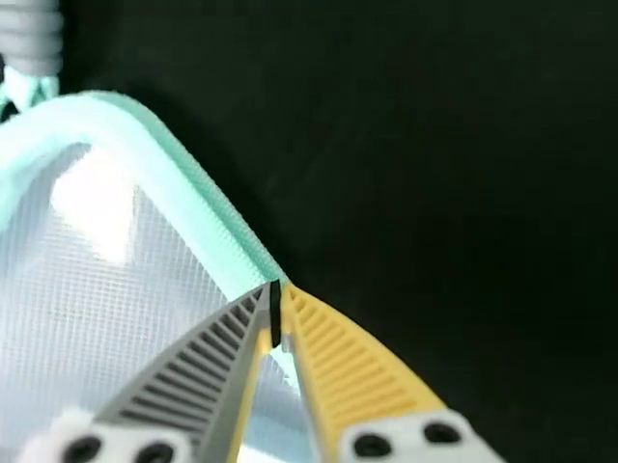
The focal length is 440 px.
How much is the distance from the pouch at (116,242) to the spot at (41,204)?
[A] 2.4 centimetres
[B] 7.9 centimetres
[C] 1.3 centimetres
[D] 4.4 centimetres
[A]
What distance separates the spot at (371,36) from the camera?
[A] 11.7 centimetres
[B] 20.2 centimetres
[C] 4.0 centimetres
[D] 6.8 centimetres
[A]
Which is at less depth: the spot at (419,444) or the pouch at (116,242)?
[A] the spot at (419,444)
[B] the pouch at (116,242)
[A]
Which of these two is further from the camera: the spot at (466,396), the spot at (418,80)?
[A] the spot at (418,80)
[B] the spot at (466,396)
[B]
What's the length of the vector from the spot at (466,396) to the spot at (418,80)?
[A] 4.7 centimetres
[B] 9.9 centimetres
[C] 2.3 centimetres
[B]
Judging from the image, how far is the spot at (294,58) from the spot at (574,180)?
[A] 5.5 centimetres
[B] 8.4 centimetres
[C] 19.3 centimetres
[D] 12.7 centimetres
[B]
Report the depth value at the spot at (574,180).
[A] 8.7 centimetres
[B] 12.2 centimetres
[B]
